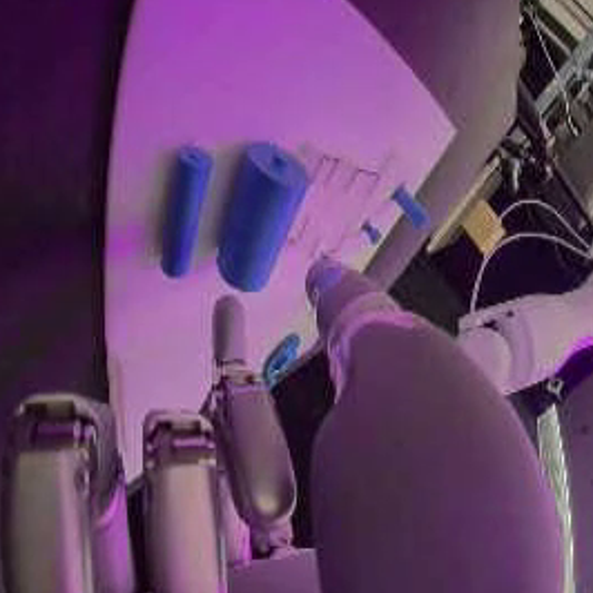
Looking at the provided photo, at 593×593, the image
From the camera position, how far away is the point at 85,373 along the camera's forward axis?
148 mm

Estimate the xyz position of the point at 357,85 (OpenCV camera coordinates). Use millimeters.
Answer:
(36, -104, 169)

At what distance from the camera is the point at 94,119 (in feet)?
0.282

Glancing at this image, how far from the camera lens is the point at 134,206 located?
11.6 cm

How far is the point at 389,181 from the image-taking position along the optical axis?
11.49 inches

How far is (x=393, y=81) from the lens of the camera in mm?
190

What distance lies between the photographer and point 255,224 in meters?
0.145

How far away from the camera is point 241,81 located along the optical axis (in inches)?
4.63

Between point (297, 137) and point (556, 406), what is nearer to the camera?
point (297, 137)

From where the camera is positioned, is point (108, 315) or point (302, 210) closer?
point (108, 315)

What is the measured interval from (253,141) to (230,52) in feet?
0.139

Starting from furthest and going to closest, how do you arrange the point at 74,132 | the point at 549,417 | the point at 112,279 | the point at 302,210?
the point at 549,417 > the point at 302,210 > the point at 112,279 > the point at 74,132

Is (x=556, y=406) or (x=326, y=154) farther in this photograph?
(x=556, y=406)

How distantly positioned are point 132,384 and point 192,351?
0.053m

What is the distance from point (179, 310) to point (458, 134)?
0.394 meters

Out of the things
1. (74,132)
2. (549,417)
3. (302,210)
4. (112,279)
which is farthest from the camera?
(549,417)

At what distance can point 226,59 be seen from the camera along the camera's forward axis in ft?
0.348

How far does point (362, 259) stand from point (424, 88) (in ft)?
0.690

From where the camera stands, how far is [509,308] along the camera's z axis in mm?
382

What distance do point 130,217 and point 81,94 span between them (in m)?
0.048

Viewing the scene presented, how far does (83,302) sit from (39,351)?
31 millimetres

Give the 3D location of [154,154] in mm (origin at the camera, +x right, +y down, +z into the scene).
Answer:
(-55, -47, 110)

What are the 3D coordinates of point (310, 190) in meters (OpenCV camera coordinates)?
(0.009, -0.052, 0.183)
